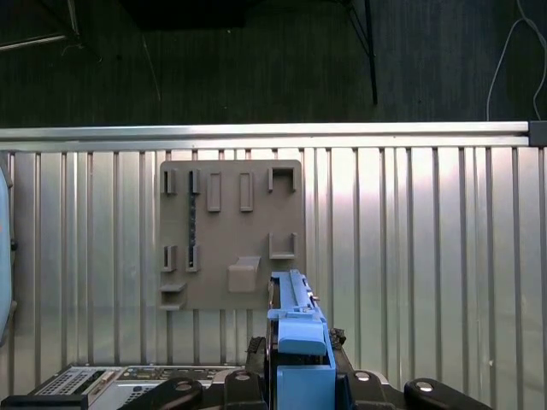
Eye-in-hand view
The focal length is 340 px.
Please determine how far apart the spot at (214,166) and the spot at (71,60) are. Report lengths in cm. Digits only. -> 118.9
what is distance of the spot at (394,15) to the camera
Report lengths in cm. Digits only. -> 127.1
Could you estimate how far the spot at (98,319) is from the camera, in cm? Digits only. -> 49.6
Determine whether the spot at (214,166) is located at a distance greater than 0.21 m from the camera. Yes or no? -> Yes.
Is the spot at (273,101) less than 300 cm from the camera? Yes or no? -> Yes.
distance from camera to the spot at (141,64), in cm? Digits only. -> 129.3
